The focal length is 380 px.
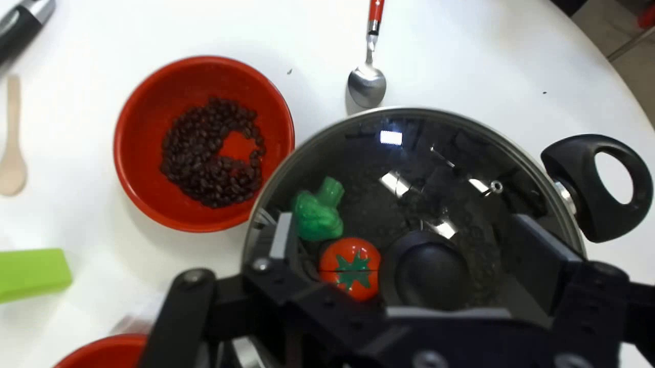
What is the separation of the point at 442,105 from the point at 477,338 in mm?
349

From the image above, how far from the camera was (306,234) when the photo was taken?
33.8 cm

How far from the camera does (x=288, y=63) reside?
40.9 cm

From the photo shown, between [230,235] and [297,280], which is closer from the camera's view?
[297,280]

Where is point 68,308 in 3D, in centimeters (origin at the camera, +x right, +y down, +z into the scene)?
(-25.7, 12.4, 37.3)

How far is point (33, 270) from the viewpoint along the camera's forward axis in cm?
33.5

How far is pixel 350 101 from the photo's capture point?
1.322 ft

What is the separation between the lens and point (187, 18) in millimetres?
419

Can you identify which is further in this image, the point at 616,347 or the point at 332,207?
the point at 332,207

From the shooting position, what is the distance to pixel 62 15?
0.42 m

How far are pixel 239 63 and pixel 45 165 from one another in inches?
9.48

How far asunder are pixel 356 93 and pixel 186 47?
0.20 meters

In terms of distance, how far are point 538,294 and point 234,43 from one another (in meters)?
0.38

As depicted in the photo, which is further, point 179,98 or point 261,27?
point 261,27

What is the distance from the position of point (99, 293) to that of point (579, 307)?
1.355 feet

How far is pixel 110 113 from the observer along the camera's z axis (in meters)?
0.41

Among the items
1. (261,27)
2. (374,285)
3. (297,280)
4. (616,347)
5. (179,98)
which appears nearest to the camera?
(616,347)

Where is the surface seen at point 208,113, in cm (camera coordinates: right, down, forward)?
(-12.5, -7.4, 39.1)

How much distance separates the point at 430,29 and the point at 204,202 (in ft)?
1.01

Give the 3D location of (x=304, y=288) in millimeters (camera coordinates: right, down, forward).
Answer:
(-6, 28, 100)

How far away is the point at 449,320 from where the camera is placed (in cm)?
9.6

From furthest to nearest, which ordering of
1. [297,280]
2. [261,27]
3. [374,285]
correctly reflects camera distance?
[261,27], [374,285], [297,280]

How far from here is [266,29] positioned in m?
0.42
